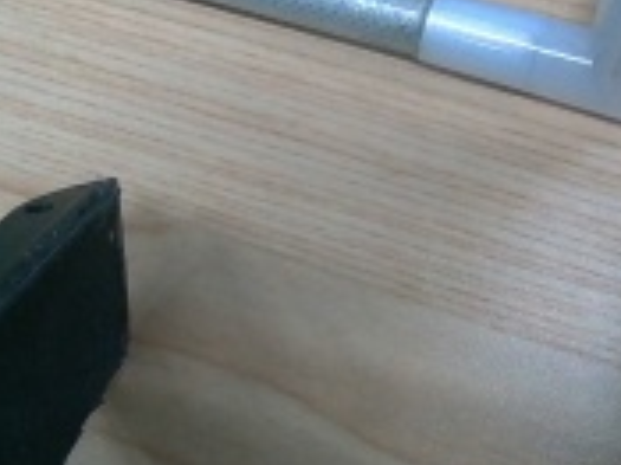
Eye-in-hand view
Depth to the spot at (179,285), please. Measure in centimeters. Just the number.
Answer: 10.7
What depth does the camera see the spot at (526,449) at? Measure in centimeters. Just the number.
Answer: 9.6
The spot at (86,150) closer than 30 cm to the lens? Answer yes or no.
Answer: Yes.
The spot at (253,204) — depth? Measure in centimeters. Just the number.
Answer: 11.2
